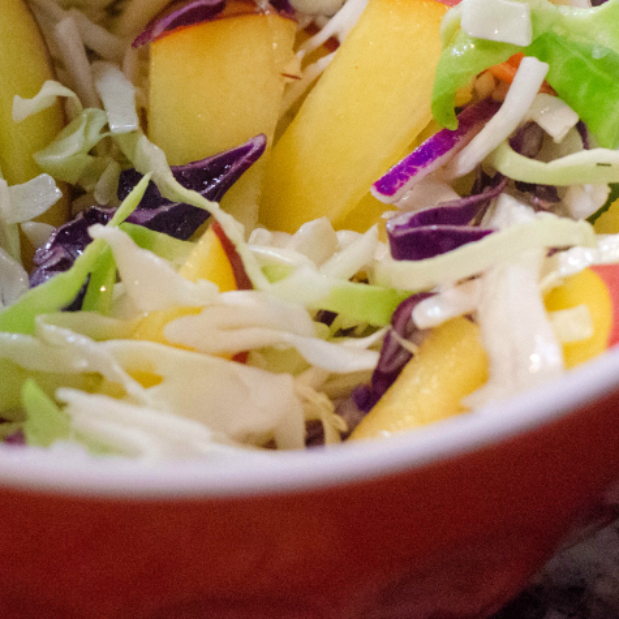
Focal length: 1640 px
The camera's distance to the shredded red cabbage seen at (151, 206) comes out to 24.8 centimetres.
For the shredded red cabbage seen at (151, 206), the width is 1.1 centimetres.
